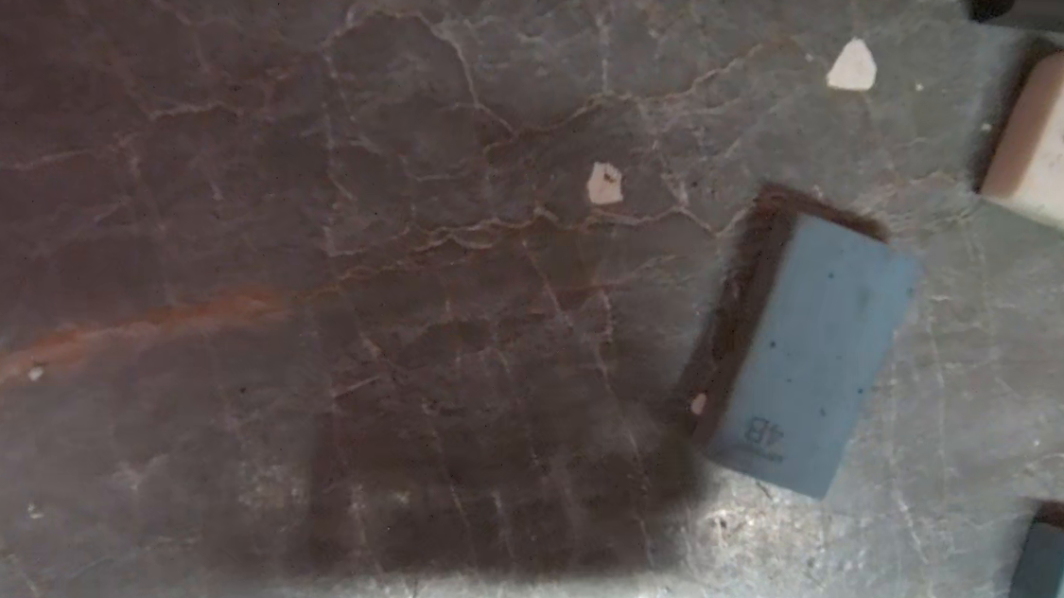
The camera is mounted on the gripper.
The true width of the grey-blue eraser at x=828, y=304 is 24 mm.
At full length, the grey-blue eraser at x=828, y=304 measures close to 44 mm.
